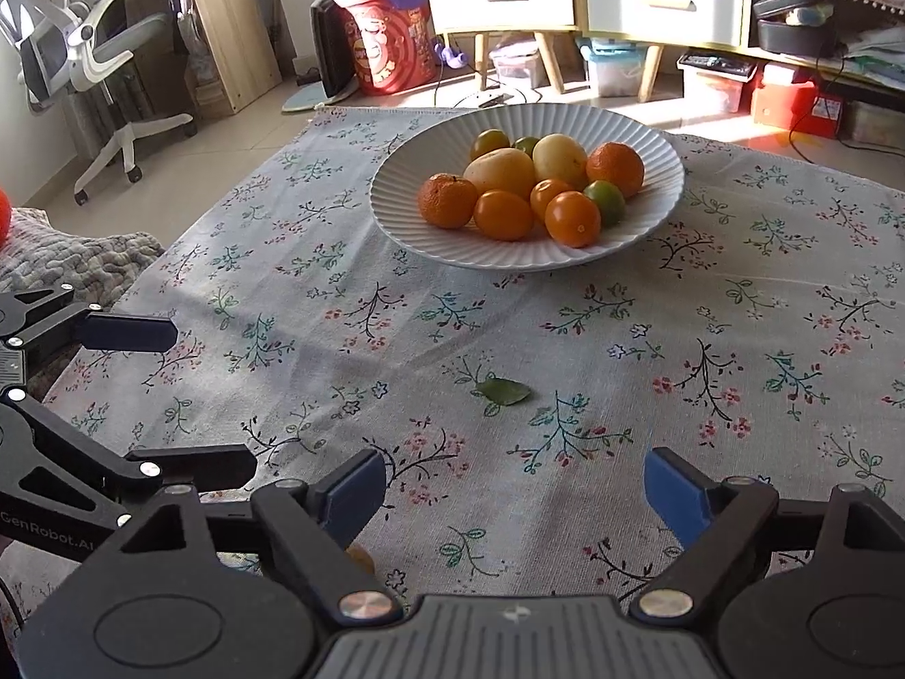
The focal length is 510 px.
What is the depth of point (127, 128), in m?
1.376
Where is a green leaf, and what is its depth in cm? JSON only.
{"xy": [502, 391], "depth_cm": 25.8}
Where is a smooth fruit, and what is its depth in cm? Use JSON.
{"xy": [574, 220], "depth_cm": 27.0}
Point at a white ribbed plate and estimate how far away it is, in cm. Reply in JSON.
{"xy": [437, 149], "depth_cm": 37.3}
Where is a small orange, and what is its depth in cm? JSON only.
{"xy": [612, 162], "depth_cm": 30.1}
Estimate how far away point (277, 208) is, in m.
0.403
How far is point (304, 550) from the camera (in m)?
0.068
